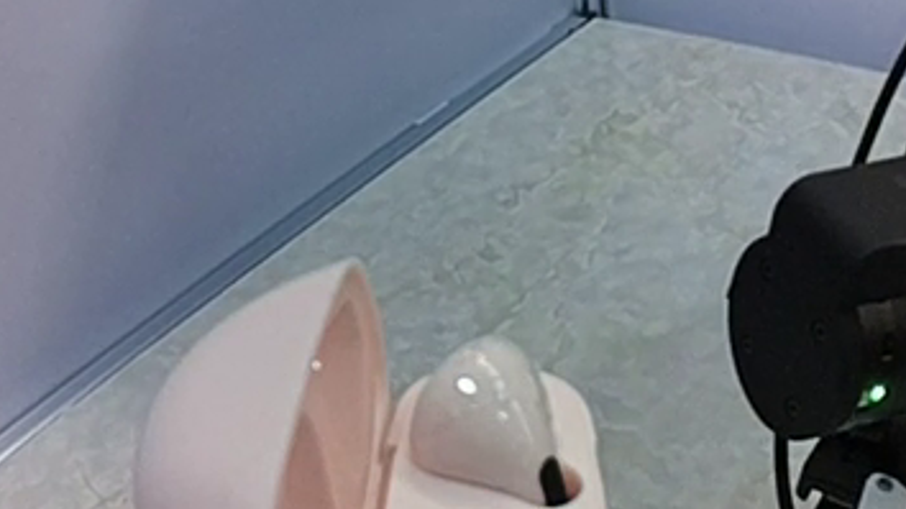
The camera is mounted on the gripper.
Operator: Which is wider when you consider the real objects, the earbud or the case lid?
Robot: The case lid
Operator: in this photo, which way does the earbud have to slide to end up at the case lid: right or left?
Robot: Left
